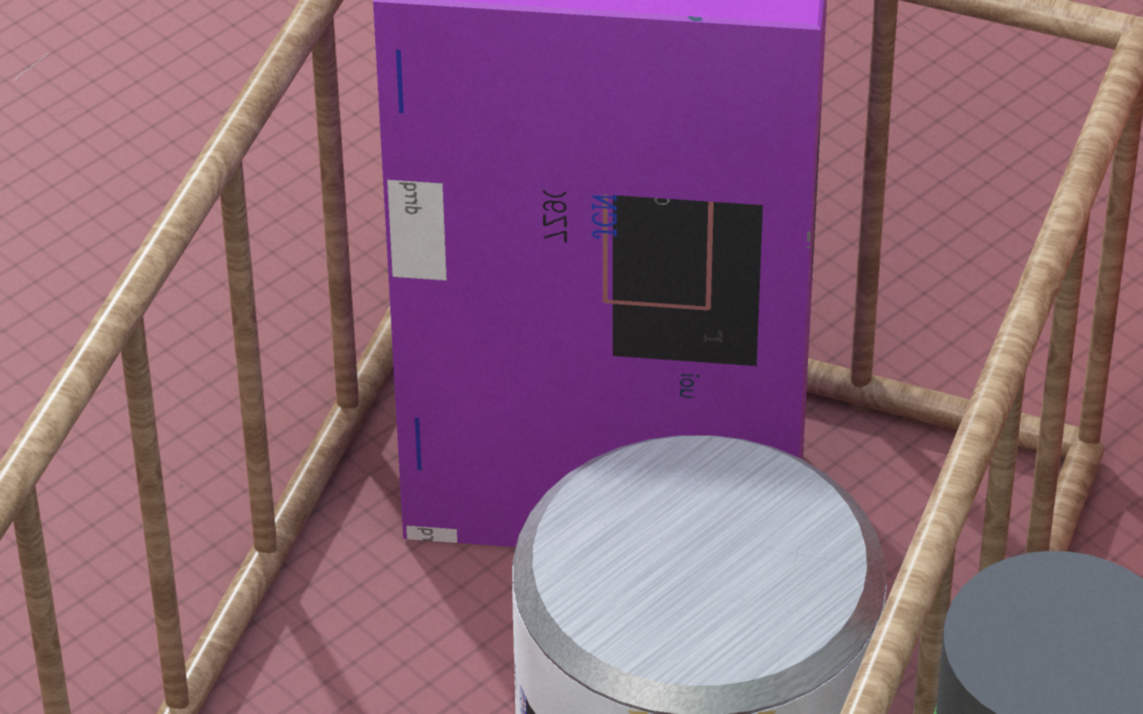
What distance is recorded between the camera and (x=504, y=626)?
89.6 cm

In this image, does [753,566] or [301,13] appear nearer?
[753,566]

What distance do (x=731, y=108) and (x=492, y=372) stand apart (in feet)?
0.324

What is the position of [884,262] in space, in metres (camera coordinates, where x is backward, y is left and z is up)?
(-0.980, -0.079, 0.024)

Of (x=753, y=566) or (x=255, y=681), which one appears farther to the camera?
(x=255, y=681)

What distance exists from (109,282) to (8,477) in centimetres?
24.0

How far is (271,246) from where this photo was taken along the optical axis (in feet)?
3.234

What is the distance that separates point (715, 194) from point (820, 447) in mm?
127

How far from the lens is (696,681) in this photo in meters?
0.741

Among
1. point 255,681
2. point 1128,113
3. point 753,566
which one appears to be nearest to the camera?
point 753,566

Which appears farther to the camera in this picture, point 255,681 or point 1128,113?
point 255,681

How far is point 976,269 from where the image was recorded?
978 mm

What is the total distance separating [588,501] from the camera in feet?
2.540

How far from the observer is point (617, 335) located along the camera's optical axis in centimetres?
85.8

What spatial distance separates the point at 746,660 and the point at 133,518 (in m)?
0.224

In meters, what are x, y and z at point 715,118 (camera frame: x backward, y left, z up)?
(-0.809, -0.030, 0.050)

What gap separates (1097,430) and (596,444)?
0.125 m

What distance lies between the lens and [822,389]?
0.941 meters

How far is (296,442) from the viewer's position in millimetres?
938

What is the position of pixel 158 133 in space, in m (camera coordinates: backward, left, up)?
(-1.016, 0.108, 0.059)

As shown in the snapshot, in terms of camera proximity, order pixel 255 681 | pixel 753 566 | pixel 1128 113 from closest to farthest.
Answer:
pixel 753 566
pixel 1128 113
pixel 255 681

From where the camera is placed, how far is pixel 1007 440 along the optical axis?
0.786 meters

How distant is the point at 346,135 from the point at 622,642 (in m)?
0.298
